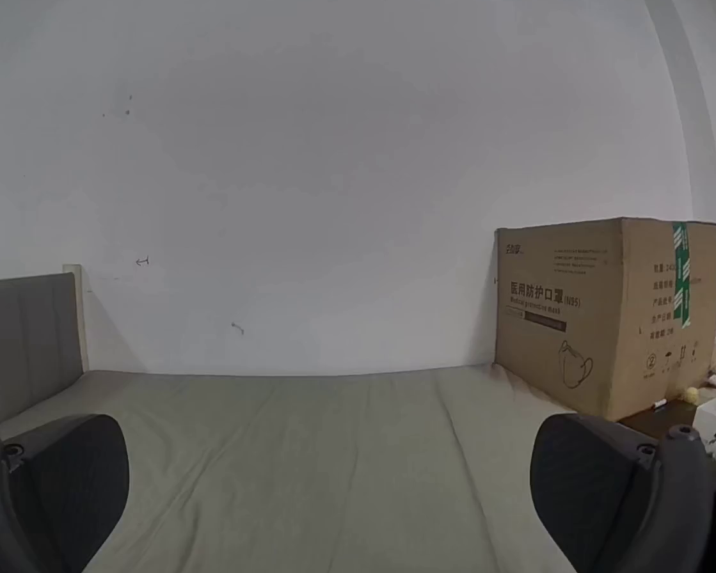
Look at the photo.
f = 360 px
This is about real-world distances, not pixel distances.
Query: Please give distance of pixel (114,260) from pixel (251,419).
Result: The distance is about 74.2 centimetres.
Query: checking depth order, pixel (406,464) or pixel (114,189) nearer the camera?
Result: Pixel (406,464).
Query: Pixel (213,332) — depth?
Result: About 115.0 centimetres from the camera.
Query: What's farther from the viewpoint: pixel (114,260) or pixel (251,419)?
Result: Pixel (114,260) is further away.
